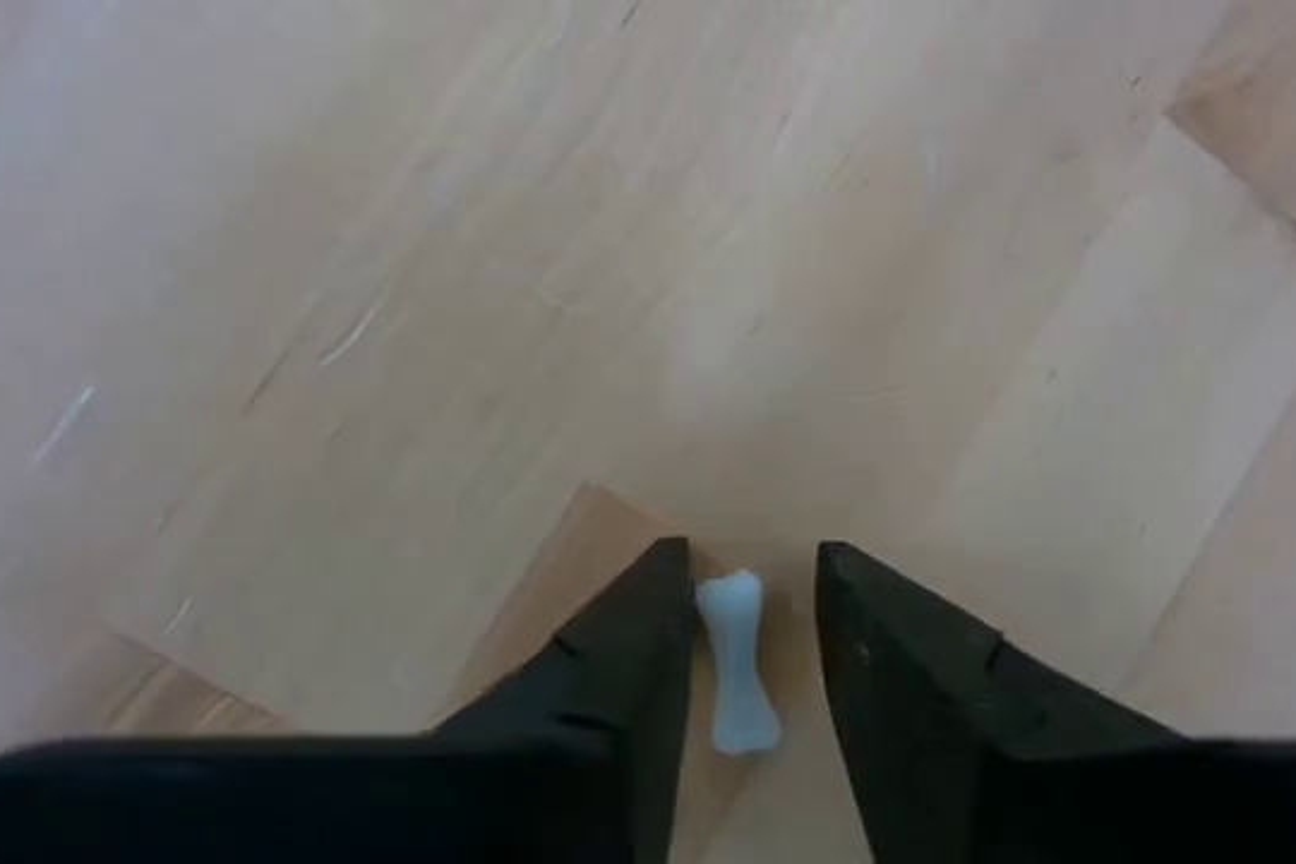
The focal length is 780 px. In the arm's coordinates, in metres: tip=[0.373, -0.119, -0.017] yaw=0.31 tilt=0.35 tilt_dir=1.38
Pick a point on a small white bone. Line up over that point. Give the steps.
Small white bone: pixel (733, 666)
Going straight down, the gripper lands at: (755, 574)
Error right in the picture ≈ -0.006 m
Error up in the picture ≈ -0.010 m
Picture right, in the arm's axes = (cos(yaw), sin(yaw)) = (cos(0.31), sin(0.31)) = (0.952, 0.305)
Picture up, in the arm's axes = (-sin(yaw), cos(yaw)) = (-0.305, 0.952)
Move = error right · picture right + error up · picture up = -0.006 · (0.952, 0.305) + (-0.010) · (-0.305, 0.952) = (-0.003, -0.011) m
Target = tip + move = (0.373, -0.119) + (-0.003, -0.011) = (0.370, -0.130) m
Length of the move = √((-0.003)² + (-0.011)²) = 0.011 m
Lined up before moving (within 0.02 m)? 0.011 < 0.02, so yes
